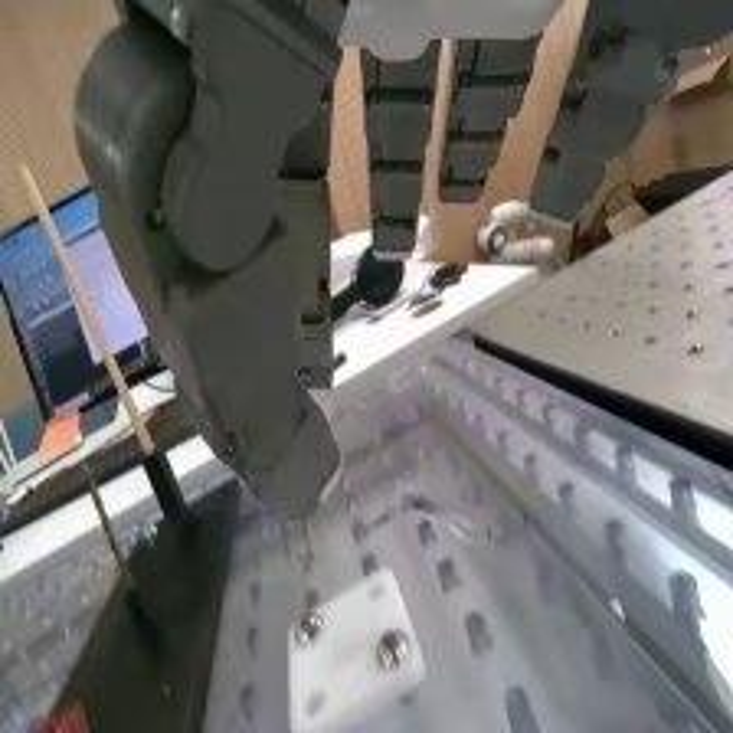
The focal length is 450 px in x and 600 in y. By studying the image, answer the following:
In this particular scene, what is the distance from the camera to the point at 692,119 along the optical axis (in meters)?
2.44

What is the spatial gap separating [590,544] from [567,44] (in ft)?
10.11

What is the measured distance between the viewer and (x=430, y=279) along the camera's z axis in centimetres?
91.0

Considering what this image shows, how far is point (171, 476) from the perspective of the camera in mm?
270

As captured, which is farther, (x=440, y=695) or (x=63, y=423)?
(x=63, y=423)

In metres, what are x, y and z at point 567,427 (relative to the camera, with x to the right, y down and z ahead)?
(0.086, 0.020, 0.196)

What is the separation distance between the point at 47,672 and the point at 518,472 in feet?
0.78

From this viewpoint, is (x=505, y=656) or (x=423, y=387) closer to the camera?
(x=505, y=656)

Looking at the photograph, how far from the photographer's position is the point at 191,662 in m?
0.17

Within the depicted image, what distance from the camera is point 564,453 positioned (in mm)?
182

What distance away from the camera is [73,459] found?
41.48 inches

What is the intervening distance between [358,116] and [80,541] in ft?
7.20

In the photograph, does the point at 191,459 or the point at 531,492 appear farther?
the point at 191,459

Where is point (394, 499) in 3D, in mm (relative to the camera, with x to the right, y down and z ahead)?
(11, 47, 210)

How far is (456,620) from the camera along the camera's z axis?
0.456 ft

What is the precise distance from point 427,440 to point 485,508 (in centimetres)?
7.0

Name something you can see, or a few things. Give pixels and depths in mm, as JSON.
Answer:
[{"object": "white plate", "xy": [358, 659], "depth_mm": 133}]

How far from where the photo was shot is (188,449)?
70.5 cm
